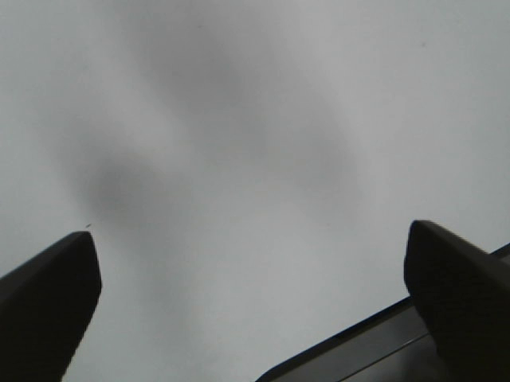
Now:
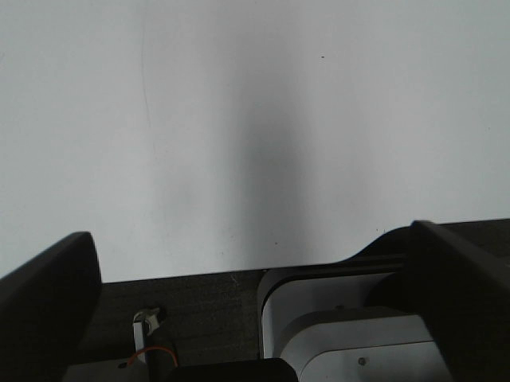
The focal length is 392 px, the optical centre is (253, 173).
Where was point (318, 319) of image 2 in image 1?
out of view
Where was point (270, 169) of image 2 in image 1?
out of view
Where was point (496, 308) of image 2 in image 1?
on the gripper
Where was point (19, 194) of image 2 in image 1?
out of view
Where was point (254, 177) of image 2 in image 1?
out of view
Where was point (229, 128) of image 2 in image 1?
out of view
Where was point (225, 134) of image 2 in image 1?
out of view
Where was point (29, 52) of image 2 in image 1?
out of view
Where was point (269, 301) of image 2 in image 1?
out of view
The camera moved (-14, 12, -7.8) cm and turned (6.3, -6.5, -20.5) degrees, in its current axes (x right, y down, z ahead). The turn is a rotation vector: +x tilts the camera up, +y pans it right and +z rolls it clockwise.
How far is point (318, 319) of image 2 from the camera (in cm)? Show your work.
Match in image 1: out of view, so can't triangulate
Depth by eye ≈ 38.3 cm
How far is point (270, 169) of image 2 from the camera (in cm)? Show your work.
Match in image 1: out of view, so can't triangulate
Depth by eye ≈ 31.6 cm
